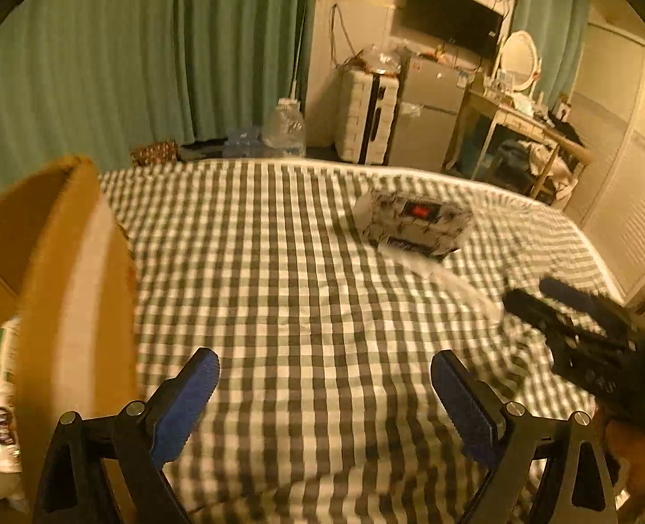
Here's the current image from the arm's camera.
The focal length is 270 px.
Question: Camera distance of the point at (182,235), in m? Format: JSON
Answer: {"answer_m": 0.282}

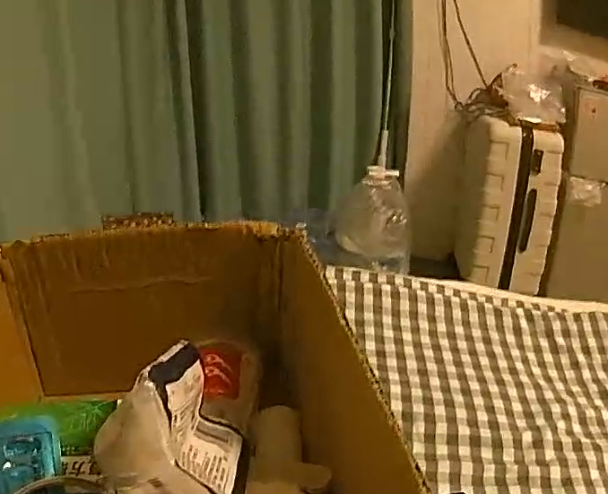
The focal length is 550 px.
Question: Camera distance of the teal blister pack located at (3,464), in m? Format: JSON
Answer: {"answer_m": 0.231}

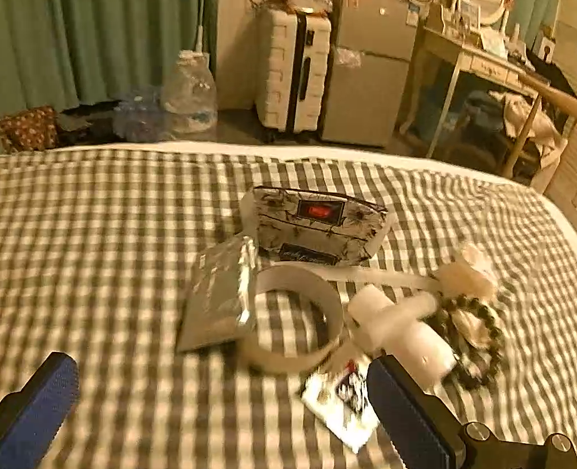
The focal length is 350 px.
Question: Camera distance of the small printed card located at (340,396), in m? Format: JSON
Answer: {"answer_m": 0.233}

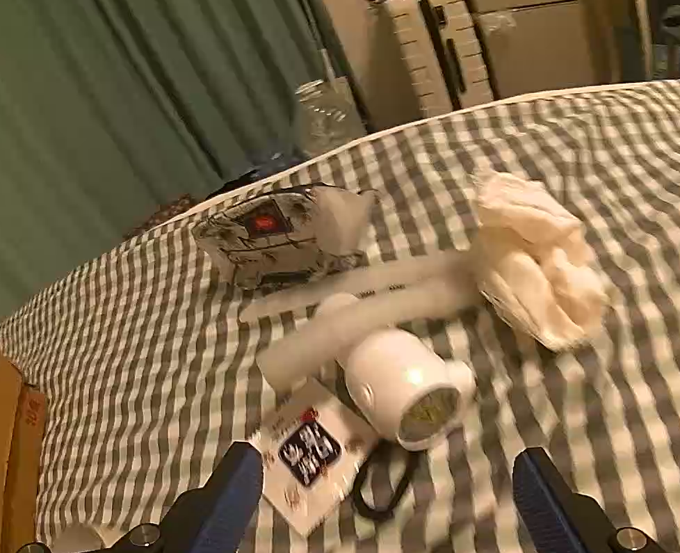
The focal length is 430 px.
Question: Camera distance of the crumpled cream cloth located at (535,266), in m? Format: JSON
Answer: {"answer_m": 0.186}

